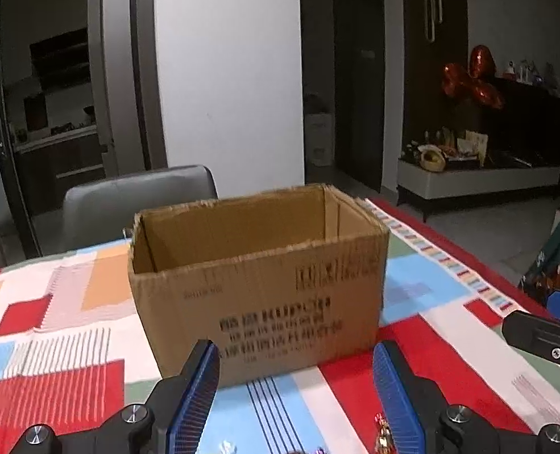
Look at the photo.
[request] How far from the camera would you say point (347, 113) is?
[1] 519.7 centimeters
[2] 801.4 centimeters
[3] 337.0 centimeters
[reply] [3]
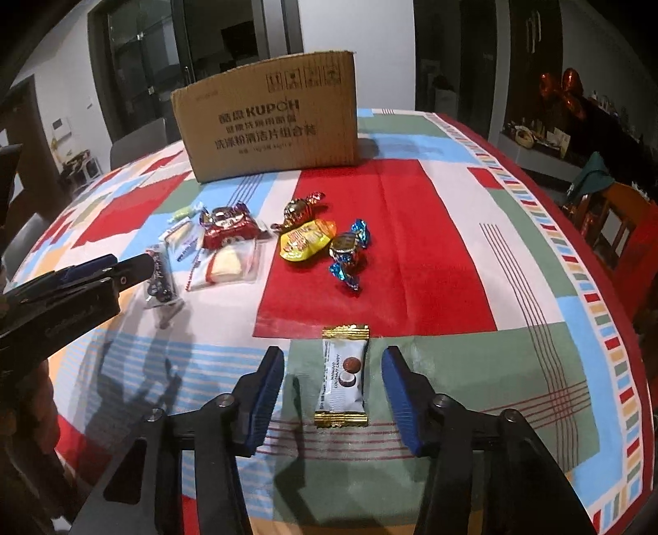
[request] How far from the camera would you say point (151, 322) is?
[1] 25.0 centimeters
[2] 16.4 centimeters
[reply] [2]
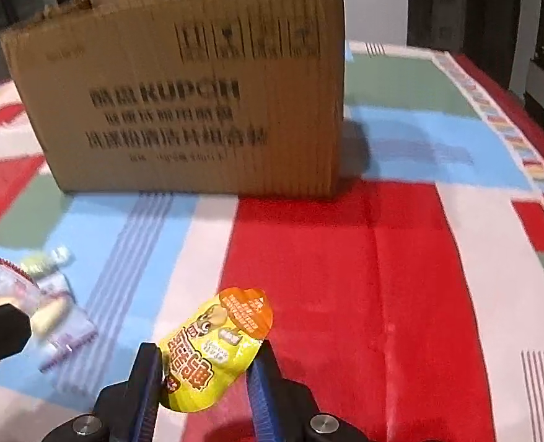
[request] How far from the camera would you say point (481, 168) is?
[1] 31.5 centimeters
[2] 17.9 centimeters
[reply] [1]
